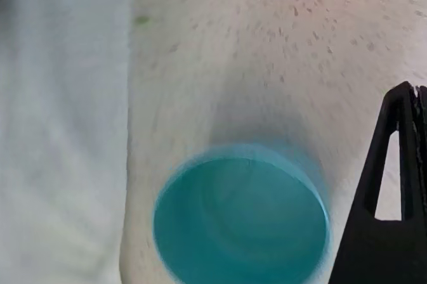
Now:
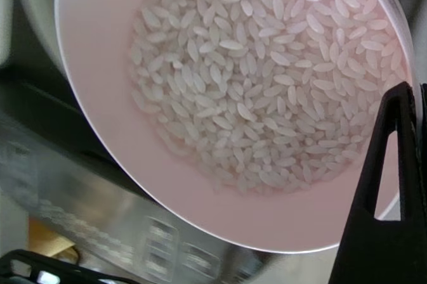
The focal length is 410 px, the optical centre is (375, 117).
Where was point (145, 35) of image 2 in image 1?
out of view
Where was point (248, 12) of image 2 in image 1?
out of view
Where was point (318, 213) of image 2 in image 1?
out of view
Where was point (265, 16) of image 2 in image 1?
out of view
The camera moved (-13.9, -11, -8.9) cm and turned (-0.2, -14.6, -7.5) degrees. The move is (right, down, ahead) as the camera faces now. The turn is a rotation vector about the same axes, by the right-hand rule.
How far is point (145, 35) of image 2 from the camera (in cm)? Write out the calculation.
Same point in image 1: out of view, so can't triangulate
Estimated depth ≈ 16.8 cm
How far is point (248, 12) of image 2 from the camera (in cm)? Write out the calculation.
Same point in image 1: out of view, so can't triangulate
Estimated depth ≈ 16.0 cm
